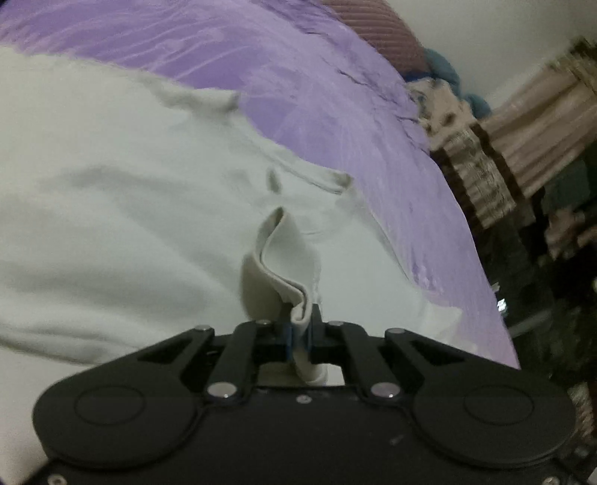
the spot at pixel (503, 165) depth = 1.3 meters
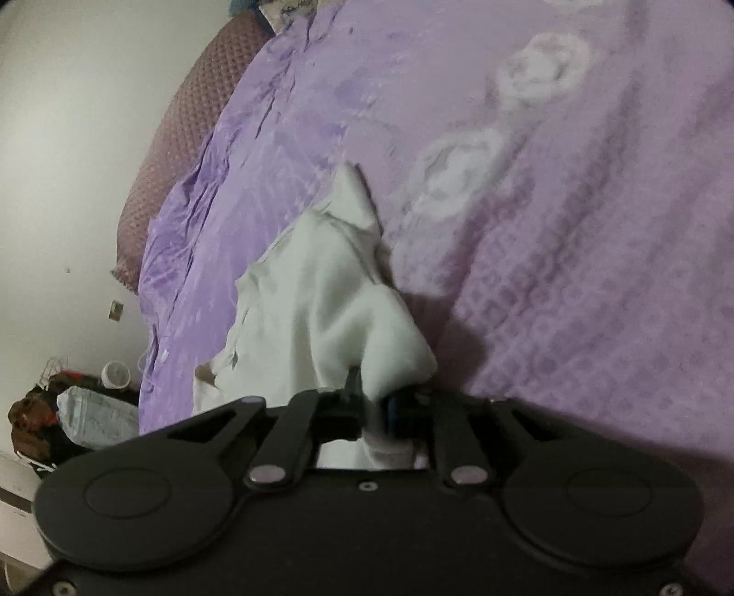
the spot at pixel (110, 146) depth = 1.5 meters
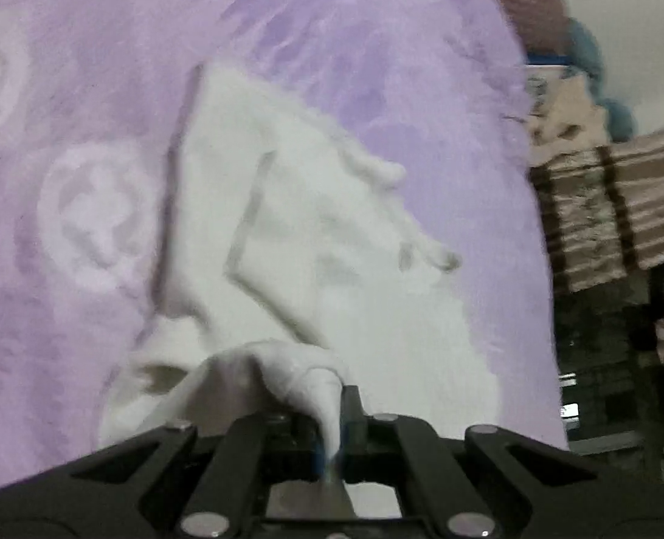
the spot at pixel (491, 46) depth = 1.4 meters
